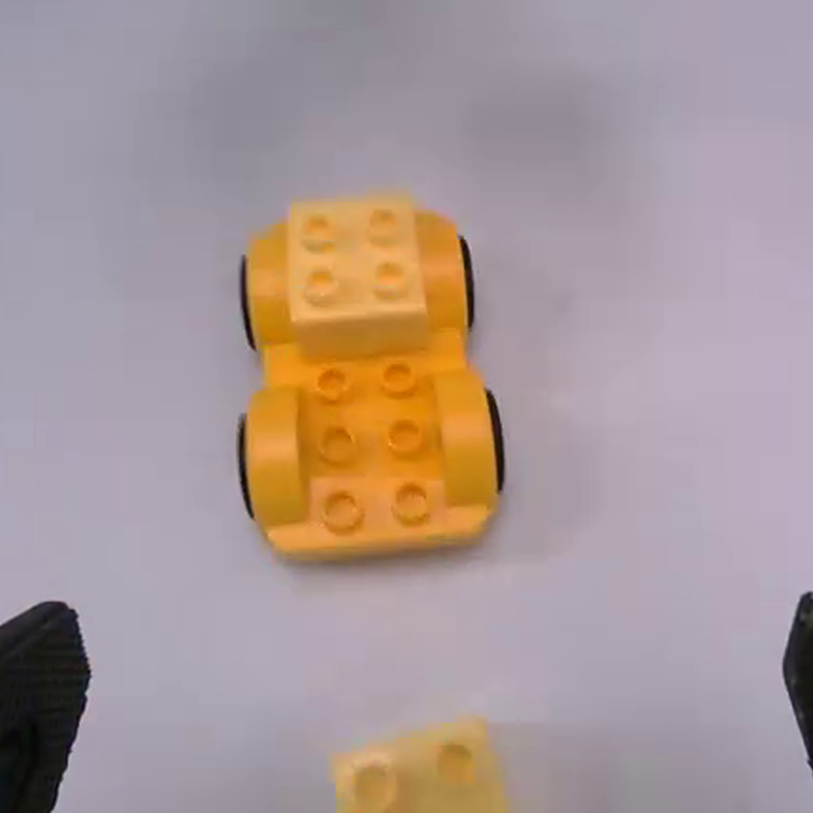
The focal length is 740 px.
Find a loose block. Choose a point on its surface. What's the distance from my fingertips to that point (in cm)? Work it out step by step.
Where the fingertips would meet: pixel (434, 640), depth ≈ 9.5 cm
Loose block: pixel (421, 772), depth ≈ 14.5 cm
Ahead = object depth - fingertip depth = 14.5 - 9.5 = 5.0 cm
Right of the fingertips ≈ -0.2 cm
Down from the fingertips ≈ 4.5 cm
Total distance = sqrt(ahead^2 + right^2 + down^2) = sqrt(5.0^2 + (-0.2)^2 + 4.5^2) = 6.7 cm
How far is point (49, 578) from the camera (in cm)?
18.1
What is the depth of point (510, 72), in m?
0.270
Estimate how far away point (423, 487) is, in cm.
16.8
